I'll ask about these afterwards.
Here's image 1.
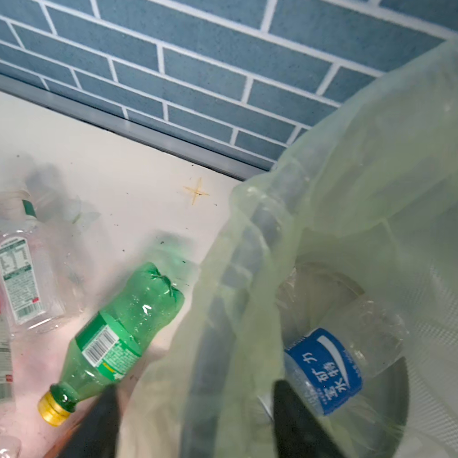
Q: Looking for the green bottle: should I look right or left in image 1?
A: Left.
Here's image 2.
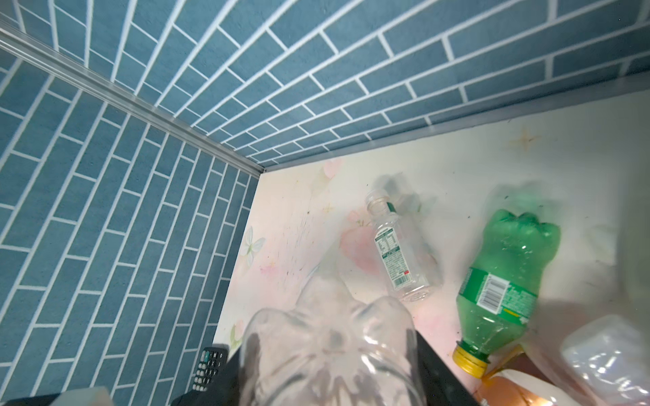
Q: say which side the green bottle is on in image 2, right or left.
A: Right.
